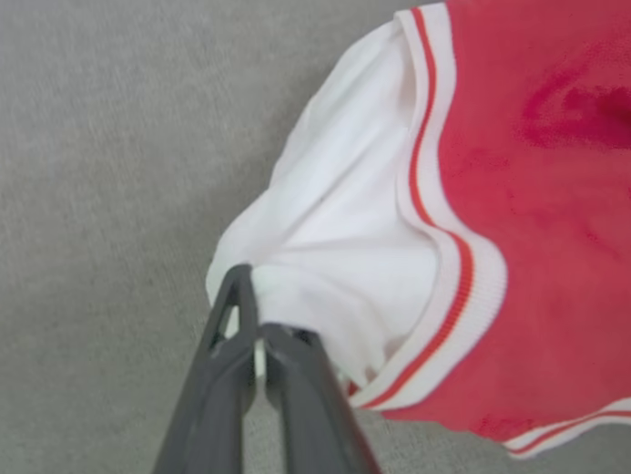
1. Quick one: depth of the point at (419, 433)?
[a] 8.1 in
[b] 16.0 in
[a]
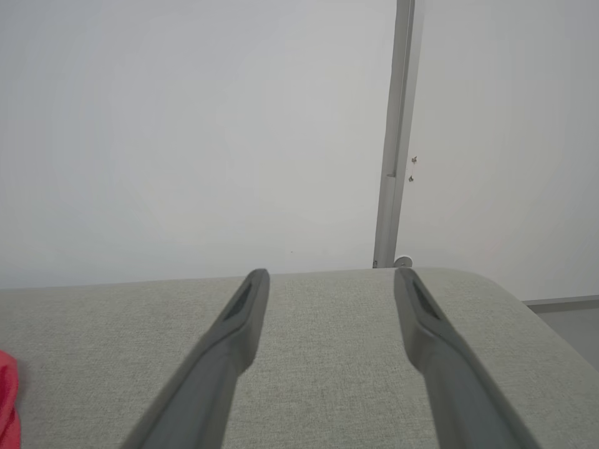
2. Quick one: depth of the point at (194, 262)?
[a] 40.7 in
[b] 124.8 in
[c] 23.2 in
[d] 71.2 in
[c]
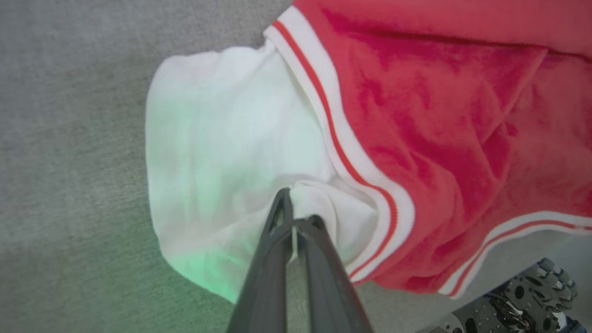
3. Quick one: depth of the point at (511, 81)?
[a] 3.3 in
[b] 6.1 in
[b]
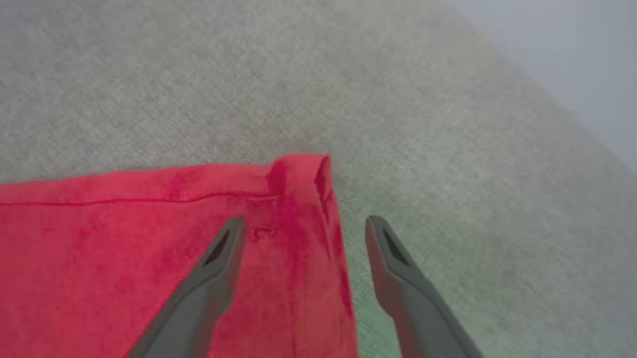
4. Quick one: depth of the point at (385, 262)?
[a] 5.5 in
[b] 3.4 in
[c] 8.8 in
[b]
